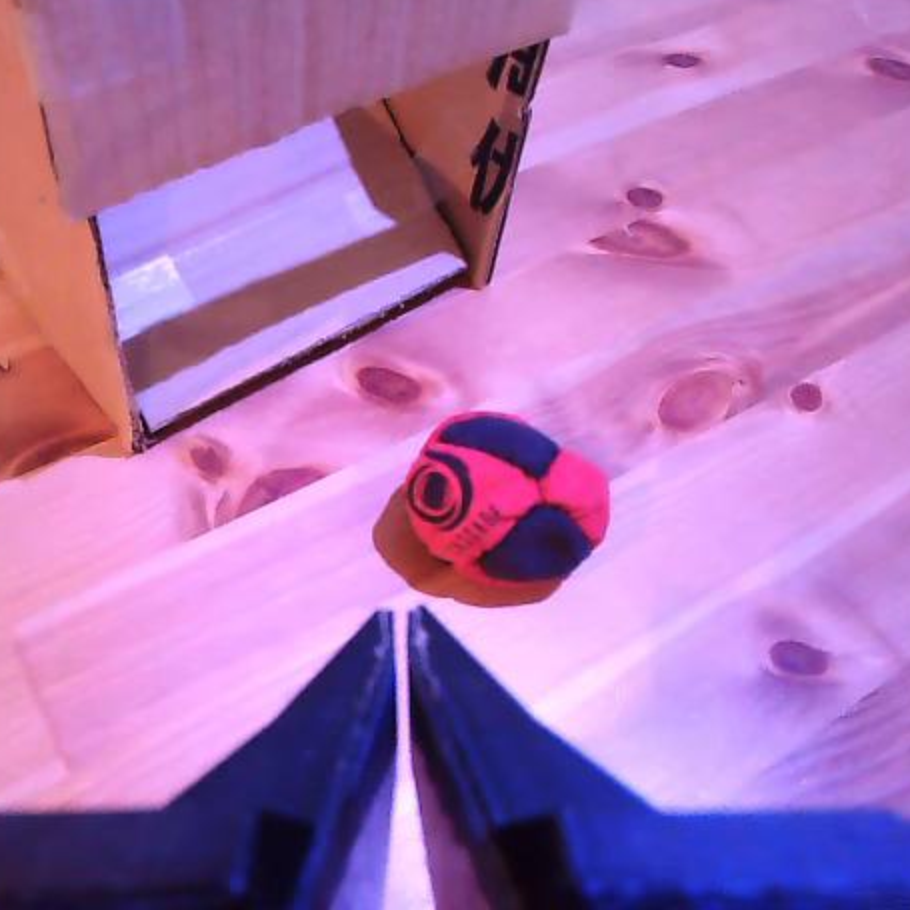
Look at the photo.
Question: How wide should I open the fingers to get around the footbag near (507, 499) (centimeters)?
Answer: I'd say 5.5 centimeters.

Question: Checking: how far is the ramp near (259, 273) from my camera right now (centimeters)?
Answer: Looks like 31.0 centimeters.

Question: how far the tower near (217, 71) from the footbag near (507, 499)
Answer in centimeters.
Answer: approx 12.7 centimeters

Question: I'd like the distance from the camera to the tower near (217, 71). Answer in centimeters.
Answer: It's about 19.7 centimeters away.

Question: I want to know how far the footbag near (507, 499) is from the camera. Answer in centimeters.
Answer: 24.2 centimeters, roughly.

